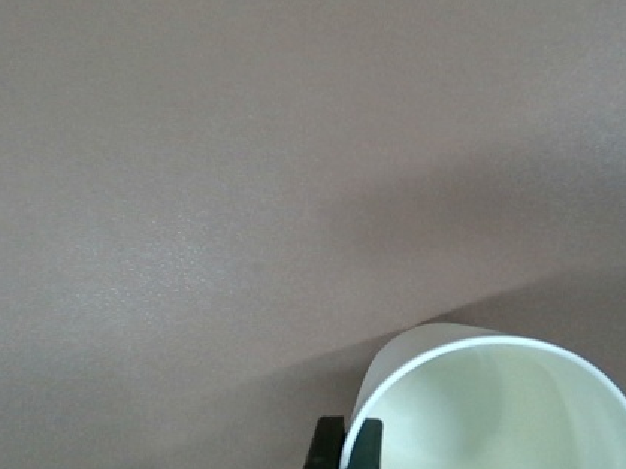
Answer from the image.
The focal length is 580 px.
I'd like the distance from the camera to the spot at x=496, y=314. Answer in a sentence. Answer: It's roughly 8.4 in from the lens.
I'd like the distance from the camera to the spot at x=188, y=386. Answer in a sentence. Answer: It's roughly 8.9 in from the lens.
I'd like the distance from the camera to the spot at x=471, y=91. Answer in a sentence. Answer: It's roughly 8.5 in from the lens.
I'd like the distance from the camera to the spot at x=87, y=456. Answer in a sentence. Answer: It's roughly 9.0 in from the lens.
I'd like the distance from the camera to the spot at x=41, y=124. Answer in a sentence. Answer: It's roughly 9.1 in from the lens.
I'd like the distance from the camera to the spot at x=127, y=468. Answer in a sentence. Answer: It's roughly 9.0 in from the lens.
In the actual world, the spot at x=188, y=386 is how far from the spot at x=471, y=91? Answer in a sentence. Answer: They're about 6.1 in apart.
